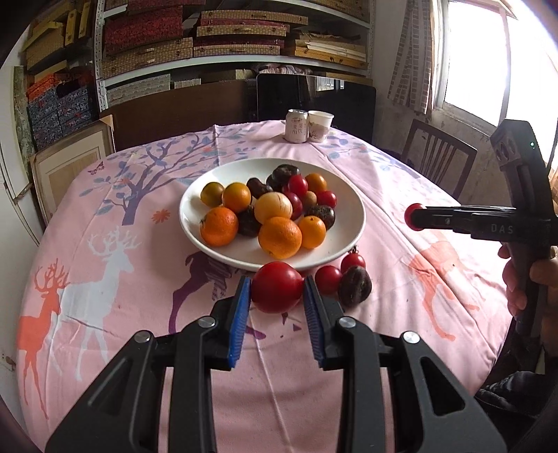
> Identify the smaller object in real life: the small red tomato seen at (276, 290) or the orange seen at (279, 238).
the small red tomato
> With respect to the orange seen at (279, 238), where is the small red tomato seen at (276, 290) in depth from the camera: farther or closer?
closer
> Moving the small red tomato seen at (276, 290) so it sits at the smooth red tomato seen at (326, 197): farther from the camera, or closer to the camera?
farther
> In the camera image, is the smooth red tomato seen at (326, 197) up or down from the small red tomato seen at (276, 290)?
up
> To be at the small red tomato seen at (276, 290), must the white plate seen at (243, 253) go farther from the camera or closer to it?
closer
